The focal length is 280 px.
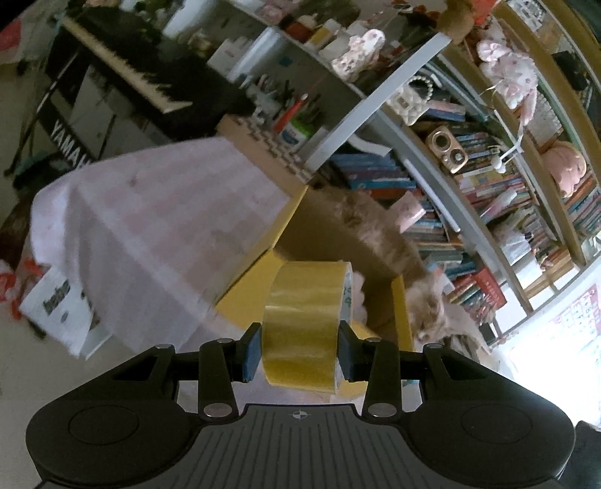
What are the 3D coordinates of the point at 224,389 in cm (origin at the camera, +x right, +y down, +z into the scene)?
(-2.1, 3.5, 6.8)

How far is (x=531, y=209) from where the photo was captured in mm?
718

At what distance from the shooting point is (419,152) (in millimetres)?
779

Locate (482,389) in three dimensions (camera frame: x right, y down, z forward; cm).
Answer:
(5.0, 3.6, 6.0)

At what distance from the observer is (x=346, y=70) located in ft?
2.063

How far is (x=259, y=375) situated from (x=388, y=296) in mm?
264

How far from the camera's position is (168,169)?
1.345 ft

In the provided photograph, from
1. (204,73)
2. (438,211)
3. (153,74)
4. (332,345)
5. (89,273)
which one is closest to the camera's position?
(332,345)

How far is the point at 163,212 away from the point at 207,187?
126 mm

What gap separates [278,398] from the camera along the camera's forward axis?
0.321 m

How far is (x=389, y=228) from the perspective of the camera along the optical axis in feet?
2.266

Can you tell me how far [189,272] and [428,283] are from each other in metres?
0.570

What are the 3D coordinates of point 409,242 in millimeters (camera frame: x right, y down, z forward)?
(298, -49, 730)

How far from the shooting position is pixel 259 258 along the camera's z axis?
10.56 inches

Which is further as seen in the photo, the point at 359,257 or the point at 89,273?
the point at 359,257

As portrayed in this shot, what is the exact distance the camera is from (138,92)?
476 millimetres

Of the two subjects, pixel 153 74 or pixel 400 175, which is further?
pixel 400 175

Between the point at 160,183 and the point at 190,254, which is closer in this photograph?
the point at 190,254

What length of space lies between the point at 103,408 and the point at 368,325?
17.55 inches

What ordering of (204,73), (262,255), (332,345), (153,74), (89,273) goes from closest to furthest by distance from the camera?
(332,345) → (262,255) → (89,273) → (153,74) → (204,73)

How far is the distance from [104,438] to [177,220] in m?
0.358

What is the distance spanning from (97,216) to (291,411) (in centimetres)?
33.6

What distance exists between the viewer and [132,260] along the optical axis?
28.2 cm
